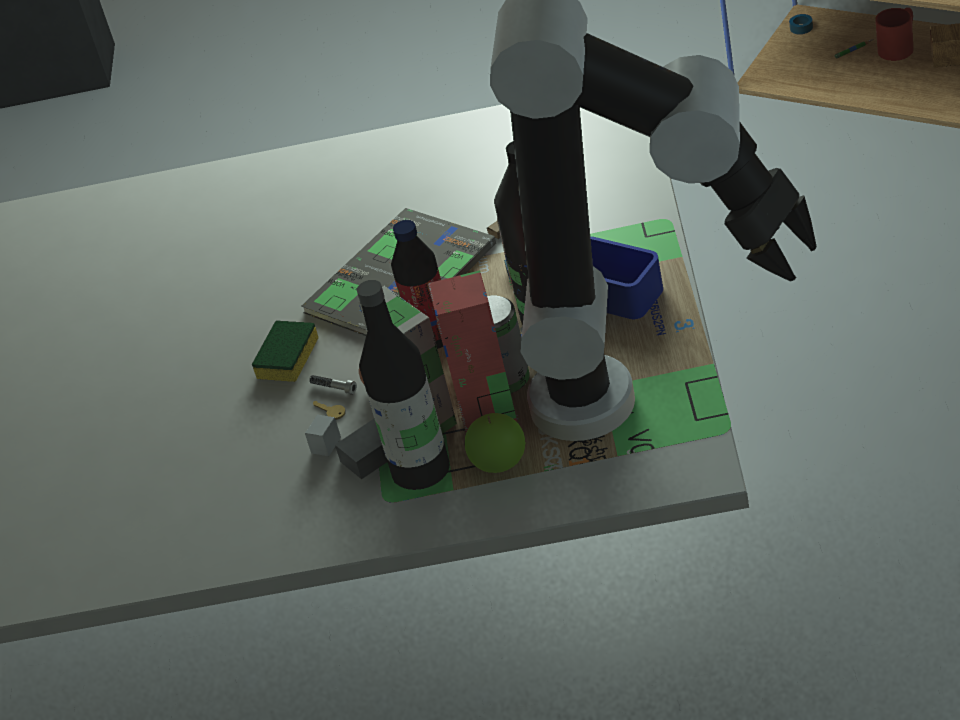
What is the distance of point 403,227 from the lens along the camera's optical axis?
270.4 centimetres

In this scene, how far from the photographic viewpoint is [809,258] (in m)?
3.797

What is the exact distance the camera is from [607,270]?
285.3cm

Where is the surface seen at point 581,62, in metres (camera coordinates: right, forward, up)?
(0.111, 2.266, 0.325)

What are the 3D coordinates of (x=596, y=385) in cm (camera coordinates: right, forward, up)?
(14.6, 260.3, -3.2)

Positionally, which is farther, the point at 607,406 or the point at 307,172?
the point at 307,172

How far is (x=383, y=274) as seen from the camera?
2.928 meters

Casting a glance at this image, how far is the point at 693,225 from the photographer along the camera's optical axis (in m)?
3.932

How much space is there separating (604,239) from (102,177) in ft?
6.205

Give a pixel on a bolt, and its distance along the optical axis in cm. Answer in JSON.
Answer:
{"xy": [335, 384], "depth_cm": 276.9}

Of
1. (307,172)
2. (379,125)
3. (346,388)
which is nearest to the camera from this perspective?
(346,388)

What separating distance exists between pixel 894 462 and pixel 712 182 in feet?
3.633

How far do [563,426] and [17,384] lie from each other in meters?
0.820

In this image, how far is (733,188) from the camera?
2415 mm

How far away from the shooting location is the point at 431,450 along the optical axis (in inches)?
101.45

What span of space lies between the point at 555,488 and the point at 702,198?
1536 mm

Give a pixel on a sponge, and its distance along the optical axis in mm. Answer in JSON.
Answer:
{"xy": [285, 351], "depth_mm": 2817}

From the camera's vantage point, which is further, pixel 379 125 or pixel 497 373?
pixel 379 125

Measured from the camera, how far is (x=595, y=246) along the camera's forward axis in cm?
283.4
